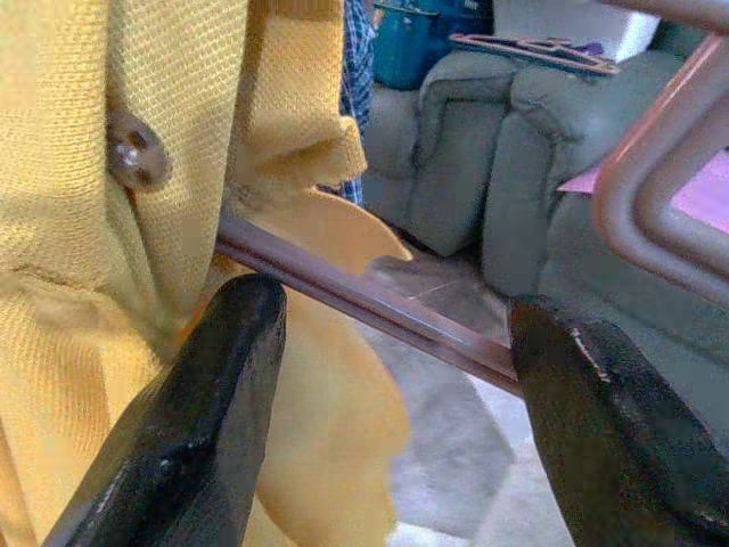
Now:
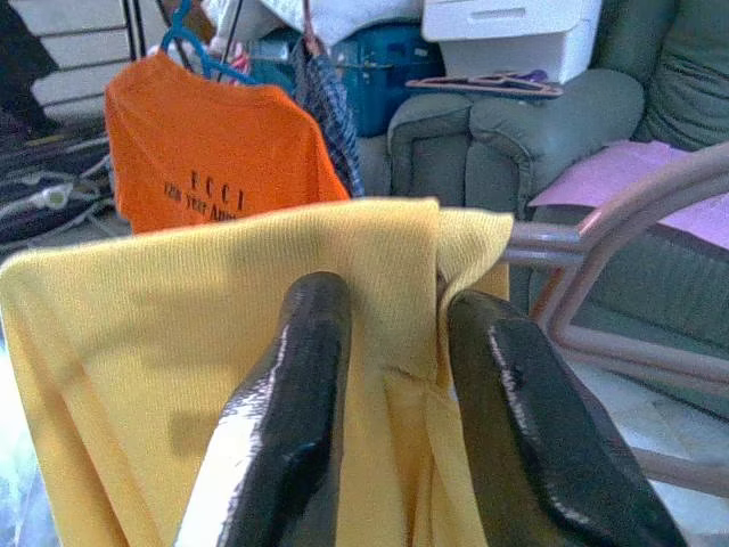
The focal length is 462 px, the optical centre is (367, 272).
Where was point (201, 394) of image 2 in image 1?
hidden
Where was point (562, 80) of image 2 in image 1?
[619, 57]
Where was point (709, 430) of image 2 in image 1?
hidden
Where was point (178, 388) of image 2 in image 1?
hidden
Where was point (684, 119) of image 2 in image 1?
out of view
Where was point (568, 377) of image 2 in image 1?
on the gripper
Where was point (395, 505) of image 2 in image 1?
out of view
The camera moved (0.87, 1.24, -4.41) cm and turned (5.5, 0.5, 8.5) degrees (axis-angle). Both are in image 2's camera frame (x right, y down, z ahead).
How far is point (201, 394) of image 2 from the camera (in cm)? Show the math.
Same point in image 1: hidden, so can't triangulate
Estimated depth ≈ 13.1 cm
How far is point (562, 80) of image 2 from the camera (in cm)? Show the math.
Same point in image 1: (619, 57)
Lens distortion: small
Corrected for the turn = (619, 57) rotated by (-5.5, -0.5, -8.5) degrees = (574, 77)
Disparity in x = 574 − 562 = 12 px
Pixels from centre = 574 − 367 = 207 px
Depth = (focal length × move right − pixels from centre × move ahead) ÷ disparity = (462 × 0.87 − 207 × (-4.41)) ÷ 12 = (401.94 − (-912.87)) ÷ 12 = 1314.81 ÷ 12 = 109.6 cm
